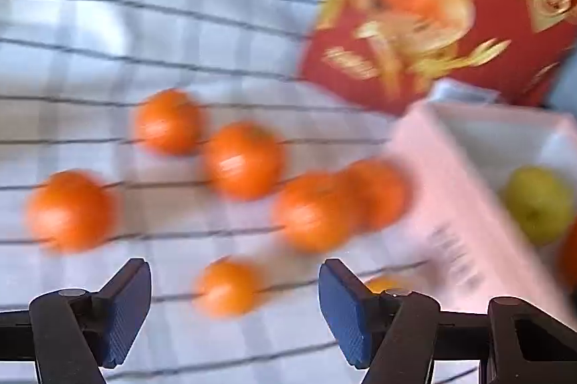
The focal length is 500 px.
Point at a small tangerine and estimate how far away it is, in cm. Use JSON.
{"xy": [228, 286], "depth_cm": 23.1}
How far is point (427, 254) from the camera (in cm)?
30.1
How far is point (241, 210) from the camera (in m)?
0.300
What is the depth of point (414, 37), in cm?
36.6
